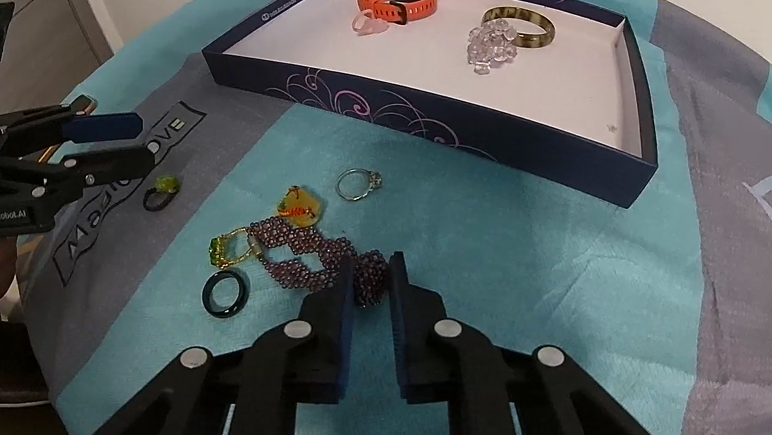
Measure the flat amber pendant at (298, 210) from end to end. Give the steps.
Actual size ≈ 1.7 cm
Edges: (291, 224), (310, 192)
Size in pixels = √((310 - 291)² + (224 - 192)²) = 37 px
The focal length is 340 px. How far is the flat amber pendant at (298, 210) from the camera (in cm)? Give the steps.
Distance = focal length × actual size / size in pixels = 340 × 1.7 / 37 = 15.6 cm
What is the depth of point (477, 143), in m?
0.153
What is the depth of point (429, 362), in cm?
6.9
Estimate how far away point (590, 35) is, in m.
0.221
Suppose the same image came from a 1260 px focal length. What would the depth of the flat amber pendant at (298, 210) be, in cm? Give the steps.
Distance = focal length × actual size / size in pixels = 1260 × 1.7 / 37 = 57.9 cm
